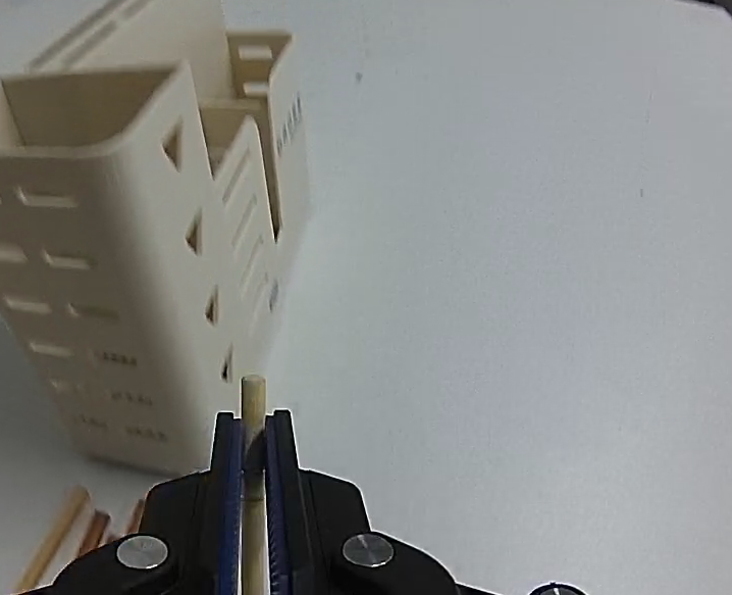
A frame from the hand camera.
Is the spot at (580, 137) nearer to the point the photo was taken from than the spot at (621, 45)? Return a boolean.
True
Relative to the camera, is the spot at (535, 129) nearer than the spot at (597, 254)? Return a boolean.
False
Let me know the depth of the spot at (408, 305). Round it.
34 cm
What's the spatial distance between the spot at (549, 157) and the spot at (408, 305)? Round it.
19 cm
From the camera, how far is the spot at (549, 157)? Round it.
44 cm
How much distance separates the camera from the spot at (704, 143)? Round it.
47 cm
